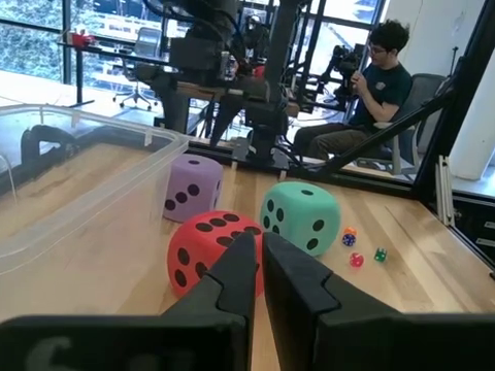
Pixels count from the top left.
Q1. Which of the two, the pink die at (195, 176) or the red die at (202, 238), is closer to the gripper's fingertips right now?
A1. The red die.

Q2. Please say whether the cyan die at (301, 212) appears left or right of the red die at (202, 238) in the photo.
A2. Right.

